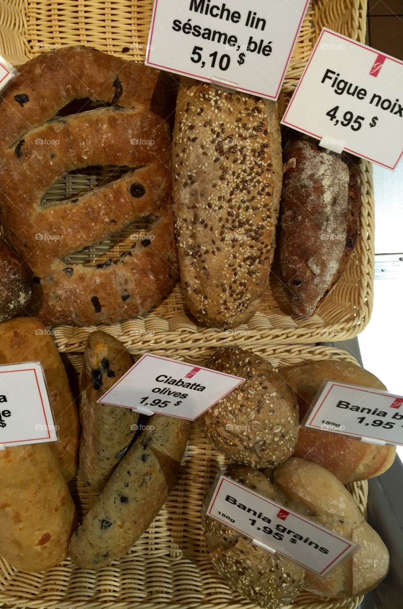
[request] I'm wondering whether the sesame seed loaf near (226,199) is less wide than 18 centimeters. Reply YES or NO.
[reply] YES.
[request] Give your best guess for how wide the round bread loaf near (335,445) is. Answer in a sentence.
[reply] The estimated width of the round bread loaf near (335,445) is 13.2 centimeters.
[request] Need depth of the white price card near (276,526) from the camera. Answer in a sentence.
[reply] The white price card near (276,526) sits 49.3 centimeters from the camera.
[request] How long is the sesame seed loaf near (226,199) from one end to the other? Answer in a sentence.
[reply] At its longest, the sesame seed loaf near (226,199) measures roughly 22.6 centimeters.
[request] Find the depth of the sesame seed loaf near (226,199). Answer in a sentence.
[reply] The scene depth at the sesame seed loaf near (226,199) is 48.7 centimeters.
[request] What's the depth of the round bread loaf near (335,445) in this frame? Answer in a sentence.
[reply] Seen from the camera, the round bread loaf near (335,445) lies at a depth of 54.6 centimeters.
